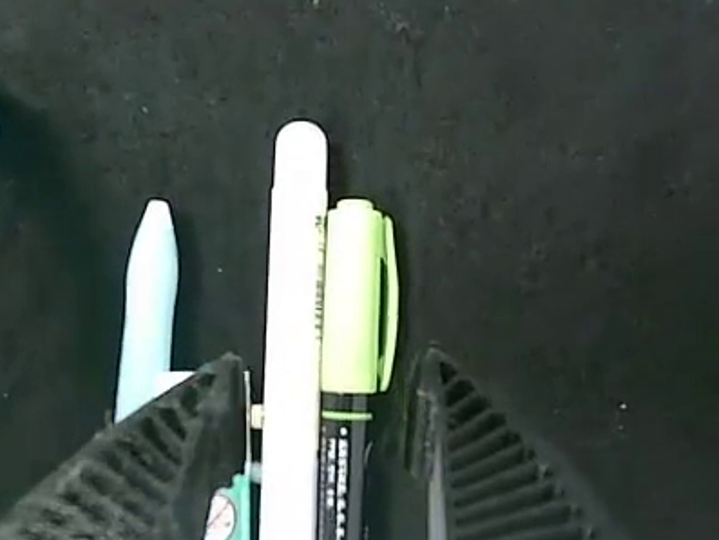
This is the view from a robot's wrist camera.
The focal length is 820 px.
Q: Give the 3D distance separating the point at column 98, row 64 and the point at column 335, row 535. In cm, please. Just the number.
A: 12.2
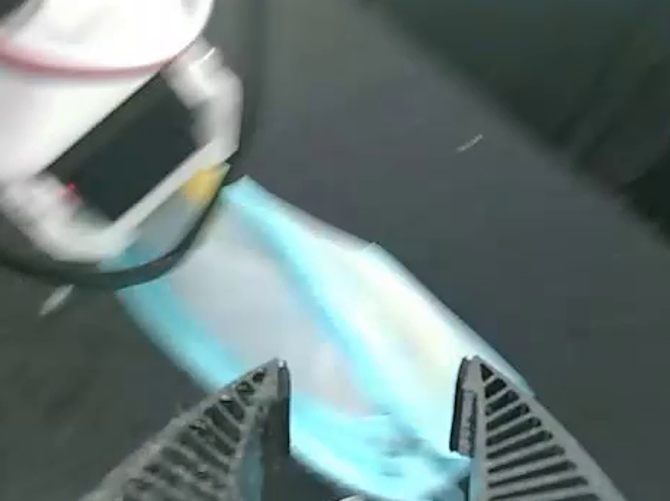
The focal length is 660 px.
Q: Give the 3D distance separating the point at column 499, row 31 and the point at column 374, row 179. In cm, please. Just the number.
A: 37.5
